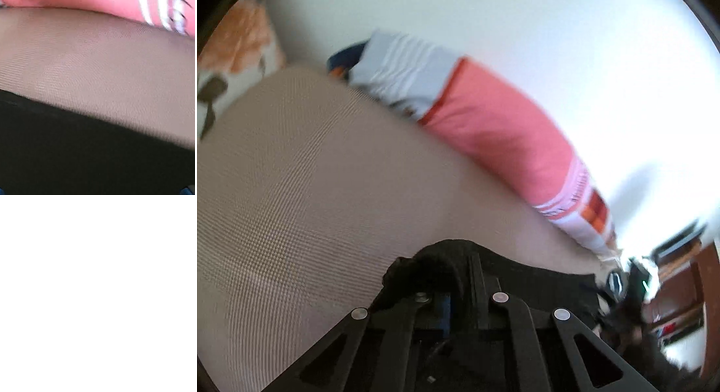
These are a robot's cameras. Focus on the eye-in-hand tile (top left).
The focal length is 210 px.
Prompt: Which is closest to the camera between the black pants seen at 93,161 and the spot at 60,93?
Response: The black pants seen at 93,161

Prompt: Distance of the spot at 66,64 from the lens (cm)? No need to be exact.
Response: 24 centimetres

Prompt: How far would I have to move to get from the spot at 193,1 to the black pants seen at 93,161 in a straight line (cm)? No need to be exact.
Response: 18 centimetres

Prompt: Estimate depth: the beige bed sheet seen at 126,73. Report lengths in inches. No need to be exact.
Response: 8 inches

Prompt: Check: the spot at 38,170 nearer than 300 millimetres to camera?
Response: Yes

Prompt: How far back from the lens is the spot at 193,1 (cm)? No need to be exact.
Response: 17 centimetres

